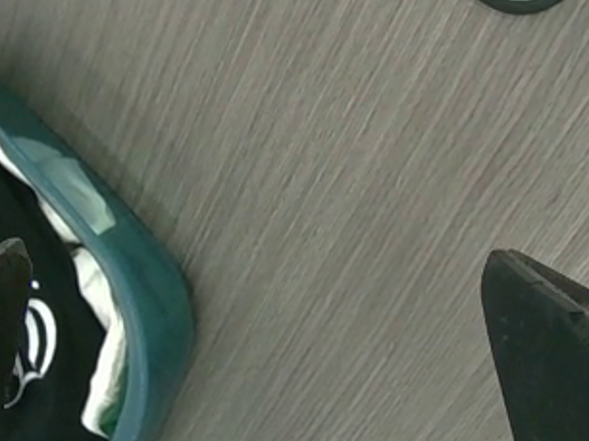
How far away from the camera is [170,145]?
0.430 meters

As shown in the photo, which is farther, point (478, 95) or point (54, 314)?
point (54, 314)

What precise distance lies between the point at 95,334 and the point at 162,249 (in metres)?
0.060

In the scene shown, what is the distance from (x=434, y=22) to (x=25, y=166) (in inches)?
8.62

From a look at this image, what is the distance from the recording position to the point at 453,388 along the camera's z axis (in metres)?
0.357

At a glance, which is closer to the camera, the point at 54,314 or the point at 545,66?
the point at 545,66

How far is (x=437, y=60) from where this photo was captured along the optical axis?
0.332 m

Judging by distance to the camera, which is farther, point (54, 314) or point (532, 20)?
point (54, 314)

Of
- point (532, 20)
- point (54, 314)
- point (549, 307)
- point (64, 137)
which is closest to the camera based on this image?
point (549, 307)

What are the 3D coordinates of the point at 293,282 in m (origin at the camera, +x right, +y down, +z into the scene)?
(-0.001, 0.032, 0.398)

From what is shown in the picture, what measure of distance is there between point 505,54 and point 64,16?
280mm

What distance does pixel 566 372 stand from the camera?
0.373 feet

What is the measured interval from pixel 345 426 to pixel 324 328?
0.170ft

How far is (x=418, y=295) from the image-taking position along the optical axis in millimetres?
359

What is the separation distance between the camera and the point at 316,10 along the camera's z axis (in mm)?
362

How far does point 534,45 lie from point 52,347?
0.928 ft

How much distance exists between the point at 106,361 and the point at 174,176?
10.8cm

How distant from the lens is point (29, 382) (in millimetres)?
416

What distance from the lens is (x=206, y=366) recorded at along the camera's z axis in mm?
443

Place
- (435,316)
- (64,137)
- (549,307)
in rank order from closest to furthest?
(549,307) → (435,316) → (64,137)

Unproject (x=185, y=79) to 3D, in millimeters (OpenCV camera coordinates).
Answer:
(-60, -78, 415)

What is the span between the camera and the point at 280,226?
39.7 cm

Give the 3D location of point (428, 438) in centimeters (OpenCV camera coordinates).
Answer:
(6.4, 10.3, 36.9)
